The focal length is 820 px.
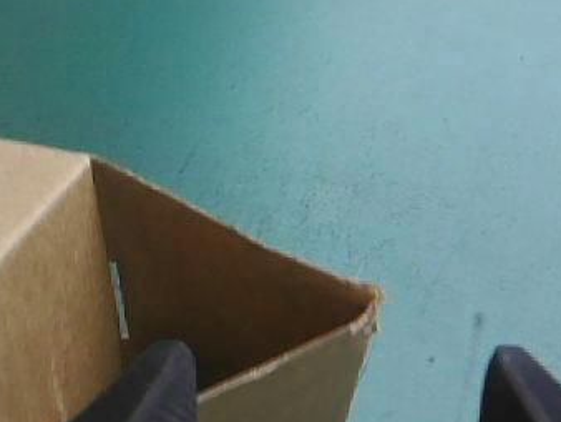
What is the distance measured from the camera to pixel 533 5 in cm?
60.3

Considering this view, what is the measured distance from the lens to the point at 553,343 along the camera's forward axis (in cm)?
44.5

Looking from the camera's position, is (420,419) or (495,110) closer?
(420,419)

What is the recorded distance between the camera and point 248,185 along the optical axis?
0.495 m

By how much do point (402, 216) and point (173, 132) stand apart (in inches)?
5.97

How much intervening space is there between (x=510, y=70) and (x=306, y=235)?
203 millimetres

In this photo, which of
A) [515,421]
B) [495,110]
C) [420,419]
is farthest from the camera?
[495,110]

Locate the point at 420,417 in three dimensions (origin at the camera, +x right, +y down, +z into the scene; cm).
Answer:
(7.2, 10.5, 41.9)

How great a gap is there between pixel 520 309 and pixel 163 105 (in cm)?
25.2

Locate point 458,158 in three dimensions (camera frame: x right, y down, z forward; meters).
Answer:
(0.114, -0.033, 0.515)

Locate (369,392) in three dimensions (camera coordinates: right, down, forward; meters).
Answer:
(0.046, 0.094, 0.424)

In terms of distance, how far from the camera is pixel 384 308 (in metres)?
0.457

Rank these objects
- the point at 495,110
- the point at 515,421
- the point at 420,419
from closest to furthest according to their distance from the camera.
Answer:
the point at 515,421, the point at 420,419, the point at 495,110

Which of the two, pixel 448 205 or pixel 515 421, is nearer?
pixel 515 421

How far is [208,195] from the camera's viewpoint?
49.0 centimetres

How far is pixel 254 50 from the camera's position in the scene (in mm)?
559

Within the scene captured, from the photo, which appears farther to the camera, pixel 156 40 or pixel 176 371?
pixel 156 40

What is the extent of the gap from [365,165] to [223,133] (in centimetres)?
9.2

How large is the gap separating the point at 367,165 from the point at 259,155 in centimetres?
6.8

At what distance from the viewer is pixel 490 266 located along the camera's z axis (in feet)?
1.545

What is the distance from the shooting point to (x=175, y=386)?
107mm

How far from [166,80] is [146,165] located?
0.232ft

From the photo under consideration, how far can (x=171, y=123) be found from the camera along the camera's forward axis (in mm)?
519
